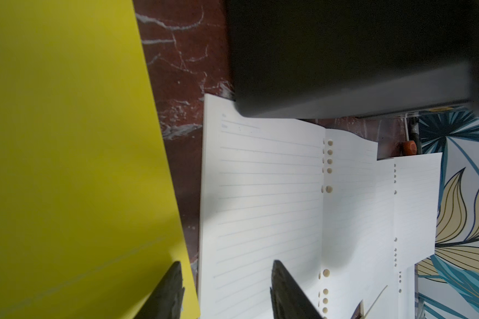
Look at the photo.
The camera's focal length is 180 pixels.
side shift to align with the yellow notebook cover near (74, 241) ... 6.6 centimetres left
